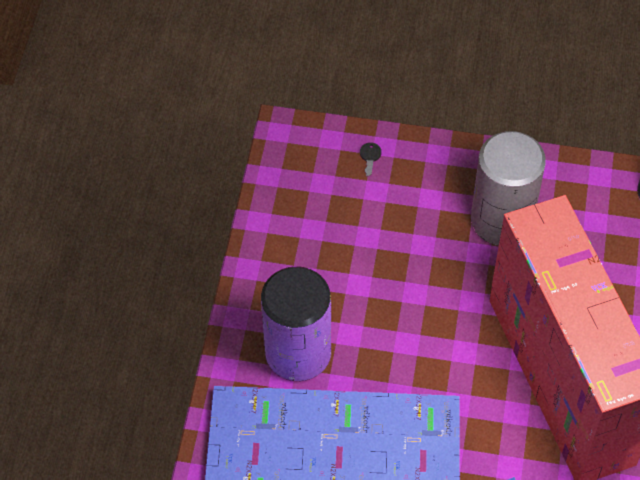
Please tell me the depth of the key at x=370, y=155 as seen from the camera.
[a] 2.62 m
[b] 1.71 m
b

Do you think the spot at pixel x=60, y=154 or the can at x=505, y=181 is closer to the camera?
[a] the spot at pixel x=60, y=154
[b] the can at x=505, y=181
b

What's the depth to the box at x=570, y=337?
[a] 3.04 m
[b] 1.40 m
b

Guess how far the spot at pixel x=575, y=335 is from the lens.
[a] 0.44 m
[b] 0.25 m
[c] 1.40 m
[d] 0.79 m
c

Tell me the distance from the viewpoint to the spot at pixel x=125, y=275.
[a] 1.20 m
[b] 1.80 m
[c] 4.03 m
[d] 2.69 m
d

